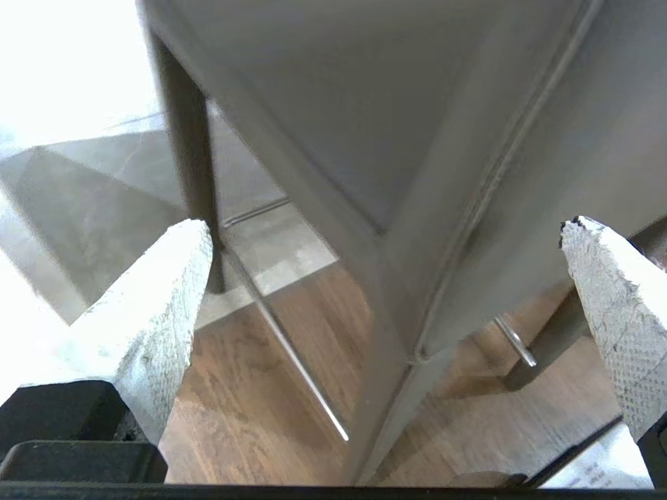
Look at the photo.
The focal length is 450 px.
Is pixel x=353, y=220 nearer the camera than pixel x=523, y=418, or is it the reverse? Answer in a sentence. That's pixel x=353, y=220.
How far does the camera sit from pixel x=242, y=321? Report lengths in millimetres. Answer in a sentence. The depth is 808 millimeters.
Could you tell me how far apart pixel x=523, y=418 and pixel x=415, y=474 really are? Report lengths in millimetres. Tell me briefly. Roughly 218 millimeters in a straight line.
